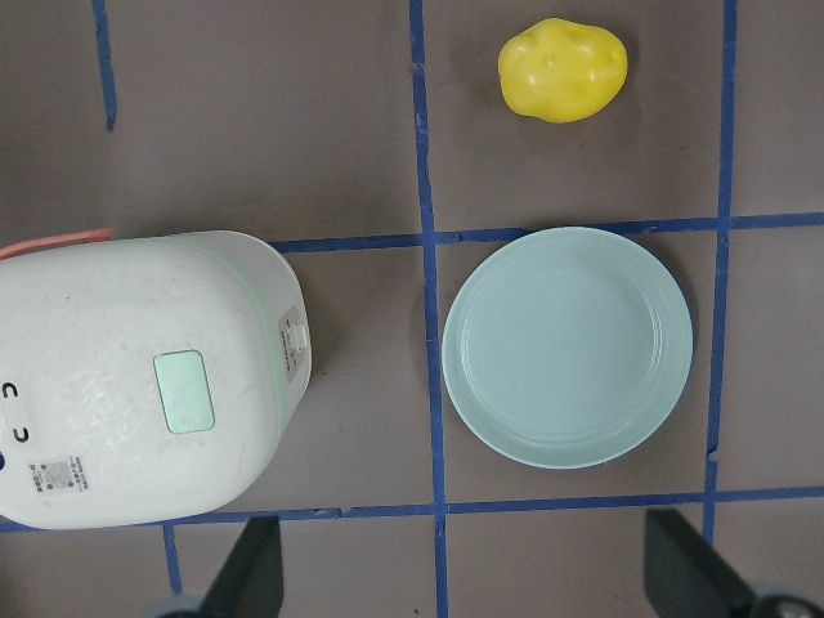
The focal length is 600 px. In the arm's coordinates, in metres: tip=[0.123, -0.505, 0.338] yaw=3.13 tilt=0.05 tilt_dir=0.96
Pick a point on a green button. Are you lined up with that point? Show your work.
Green button: pixel (178, 370)
Where the gripper would land: (441, 324)
Error right in the image ≈ -0.143 m
Error up in the image ≈ 0.008 m (as if seen from straight overhead; perspective puts the point's pixel below the landing spot)
Image right, in the arm's axes = (cos(yaw), sin(yaw)) = (cos(3.13), sin(3.13)) = (-1.000, 0.012)
Image up, in the arm's axes = (-sin(yaw), cos(yaw)) = (-0.012, -1.000)
Move = error right × image right + error up × image up = -0.143 × (-1.000, 0.012) + 0.008 × (-0.012, -1.000) = (0.143, -0.010) m
New position = tip + move = (0.123, -0.505) + (0.143, -0.010) = (0.266, -0.515) m
Distance to move = √(0.143² + (-0.010)²) = 0.143 m
Lined up (within 0.02 m)? 0.143 ≥ 0.02, so no
